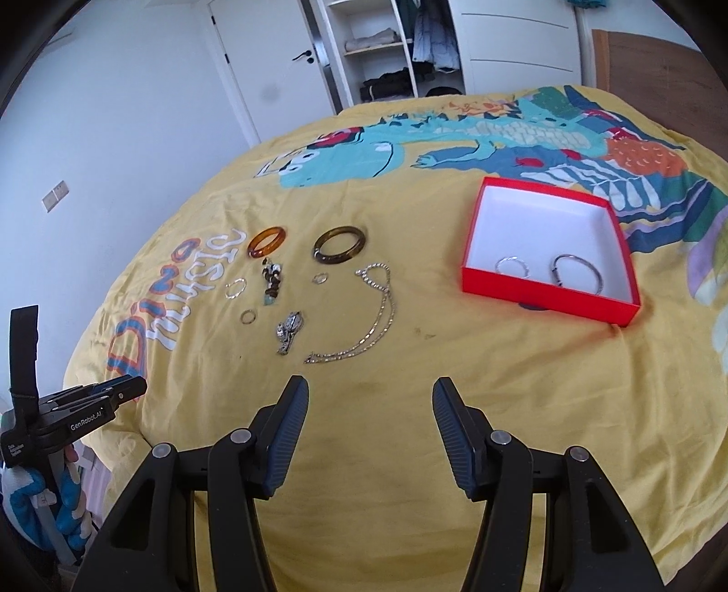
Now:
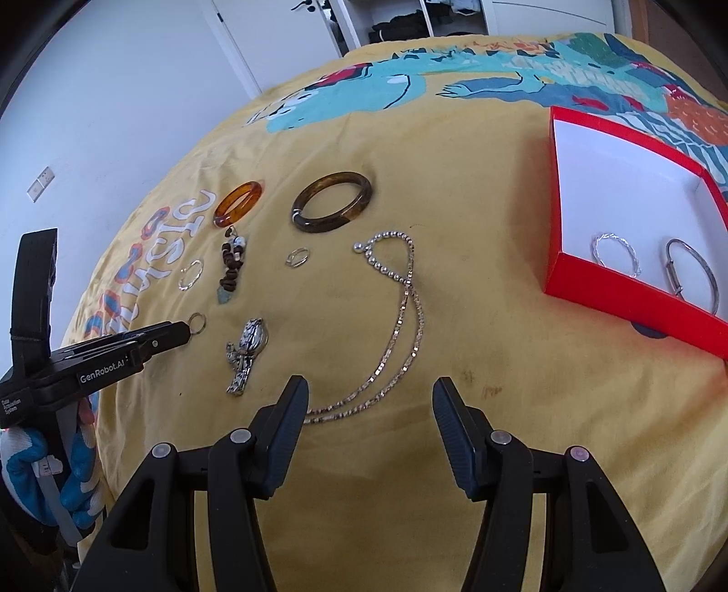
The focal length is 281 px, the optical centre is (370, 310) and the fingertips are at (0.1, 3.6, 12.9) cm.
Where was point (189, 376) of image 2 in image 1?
[245, 348]
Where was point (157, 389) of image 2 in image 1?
[215, 358]
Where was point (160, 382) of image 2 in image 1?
[218, 354]
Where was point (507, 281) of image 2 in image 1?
[442, 287]
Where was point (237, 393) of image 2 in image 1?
[284, 353]
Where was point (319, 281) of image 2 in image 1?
[334, 291]
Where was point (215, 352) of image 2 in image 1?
[265, 333]
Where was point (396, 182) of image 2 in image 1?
[380, 234]
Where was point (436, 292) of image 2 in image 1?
[402, 294]
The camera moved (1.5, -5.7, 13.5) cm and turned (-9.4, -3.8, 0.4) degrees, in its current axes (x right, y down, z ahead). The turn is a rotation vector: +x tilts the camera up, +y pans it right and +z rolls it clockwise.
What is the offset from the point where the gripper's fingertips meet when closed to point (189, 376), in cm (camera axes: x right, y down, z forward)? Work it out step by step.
Same point in image 1: (245, 348)
Lens distortion: too large to triangulate
Depth ≈ 18.1 cm
Right of the camera ≈ -14.0 cm
Down from the camera ≈ 5.1 cm
From the fingertips = (right, down, depth) - fingertips = (-14.0, 5.1, 18.1) - (0.1, 3.6, 12.9) = (-14.1, 1.5, 5.2) cm
Would closing now pinch that exact spot? no
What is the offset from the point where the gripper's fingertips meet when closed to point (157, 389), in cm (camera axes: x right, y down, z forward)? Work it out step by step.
Same point in image 1: (215, 358)
Lens distortion: too large to triangulate
Depth ≈ 18.2 cm
Right of the camera ≈ -18.2 cm
Down from the camera ≈ 6.7 cm
From the fingertips = (right, down, depth) - fingertips = (-18.2, 6.7, 18.2) - (0.1, 3.6, 12.9) = (-18.3, 3.1, 5.3) cm
Would closing now pinch that exact spot? no
